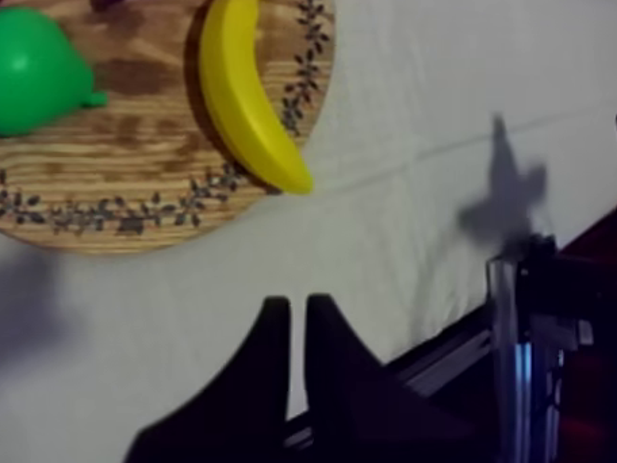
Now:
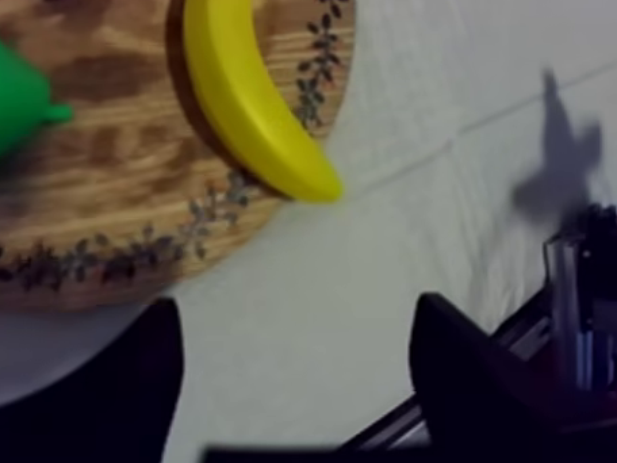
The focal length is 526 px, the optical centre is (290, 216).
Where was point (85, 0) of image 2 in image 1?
[124, 16]
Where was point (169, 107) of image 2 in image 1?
[182, 108]
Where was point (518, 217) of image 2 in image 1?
[464, 236]
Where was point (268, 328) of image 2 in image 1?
[243, 296]
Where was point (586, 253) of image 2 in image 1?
[524, 271]
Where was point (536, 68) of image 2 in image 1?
[487, 112]
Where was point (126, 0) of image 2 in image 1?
[156, 20]
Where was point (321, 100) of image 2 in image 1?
[300, 116]
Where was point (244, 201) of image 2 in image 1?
[233, 186]
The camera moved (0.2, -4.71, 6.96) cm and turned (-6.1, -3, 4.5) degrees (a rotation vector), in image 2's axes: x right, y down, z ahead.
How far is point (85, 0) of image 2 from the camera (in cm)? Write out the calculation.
Match in image 1: (124, 16)
Lens distortion: too large to triangulate
Depth ≈ 24.3 cm
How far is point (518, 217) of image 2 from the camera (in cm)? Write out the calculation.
Match in image 1: (464, 236)
Lens distortion: too large to triangulate
Depth ≈ 40.6 cm
